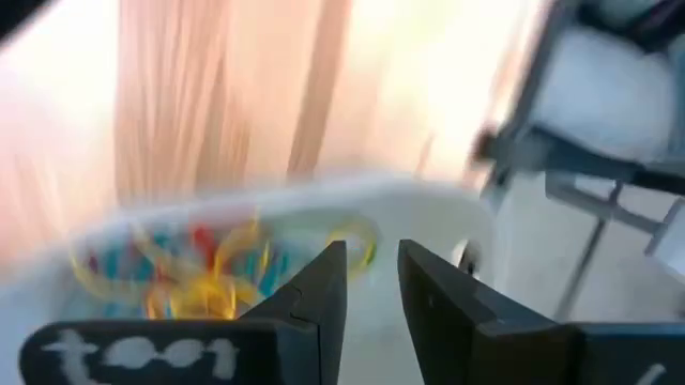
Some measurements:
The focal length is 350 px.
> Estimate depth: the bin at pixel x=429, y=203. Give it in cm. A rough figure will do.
24
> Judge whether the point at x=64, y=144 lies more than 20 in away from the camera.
no
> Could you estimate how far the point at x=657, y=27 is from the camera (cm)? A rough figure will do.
51
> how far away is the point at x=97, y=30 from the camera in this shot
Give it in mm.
149
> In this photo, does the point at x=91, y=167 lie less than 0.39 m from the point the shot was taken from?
yes
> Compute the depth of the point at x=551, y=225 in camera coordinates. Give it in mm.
1056
